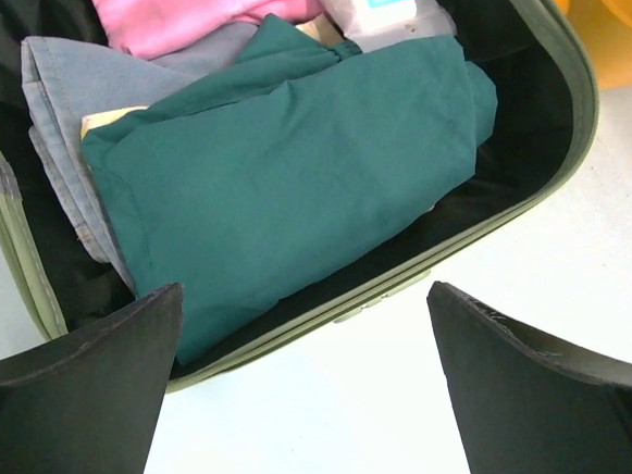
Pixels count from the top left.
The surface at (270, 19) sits 13.5 inches from the camera.
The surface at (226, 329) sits 12.6 inches from the camera.
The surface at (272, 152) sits 11.7 inches from the camera.
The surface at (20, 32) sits 14.8 inches from the camera.
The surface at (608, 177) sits 15.7 inches from the camera.
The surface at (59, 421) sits 3.0 inches from the camera.
